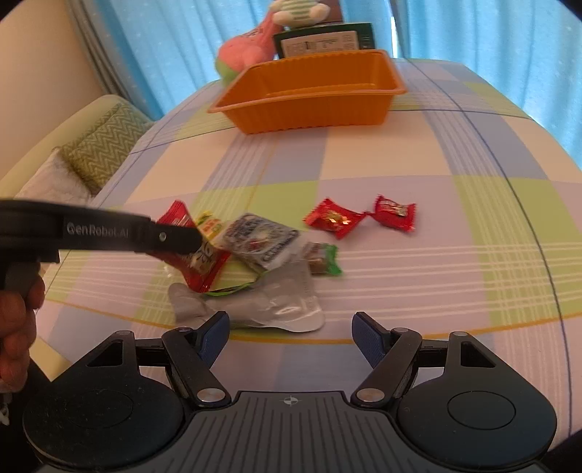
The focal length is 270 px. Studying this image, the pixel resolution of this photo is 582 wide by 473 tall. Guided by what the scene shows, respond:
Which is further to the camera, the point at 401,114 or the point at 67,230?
the point at 401,114

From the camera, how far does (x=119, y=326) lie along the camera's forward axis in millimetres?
217

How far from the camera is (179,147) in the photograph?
0.43 meters

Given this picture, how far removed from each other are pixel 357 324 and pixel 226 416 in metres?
0.09

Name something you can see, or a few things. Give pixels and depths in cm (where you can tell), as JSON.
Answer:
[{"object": "clear wrapper", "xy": [269, 302]}, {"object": "red packet", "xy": [202, 269], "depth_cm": 20.4}, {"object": "green patterned cushion", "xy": [98, 149], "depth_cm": 90.3}]

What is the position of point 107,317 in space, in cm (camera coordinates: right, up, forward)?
(-18.7, -6.7, 22.7)

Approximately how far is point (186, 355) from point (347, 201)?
0.21m

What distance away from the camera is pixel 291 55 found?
17.77 inches

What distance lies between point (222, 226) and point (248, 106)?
0.18 metres

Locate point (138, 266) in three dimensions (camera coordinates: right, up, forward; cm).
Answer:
(-16.4, -1.7, 26.2)

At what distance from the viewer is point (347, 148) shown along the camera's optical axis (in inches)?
12.17

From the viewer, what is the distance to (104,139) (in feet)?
3.01

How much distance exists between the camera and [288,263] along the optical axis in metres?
0.19

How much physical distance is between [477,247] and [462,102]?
332 millimetres

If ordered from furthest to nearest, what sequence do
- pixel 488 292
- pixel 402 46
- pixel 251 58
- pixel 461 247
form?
pixel 402 46
pixel 251 58
pixel 461 247
pixel 488 292

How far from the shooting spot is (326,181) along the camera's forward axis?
27.7cm

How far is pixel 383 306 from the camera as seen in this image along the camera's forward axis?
0.588ft

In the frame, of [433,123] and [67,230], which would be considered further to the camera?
[433,123]
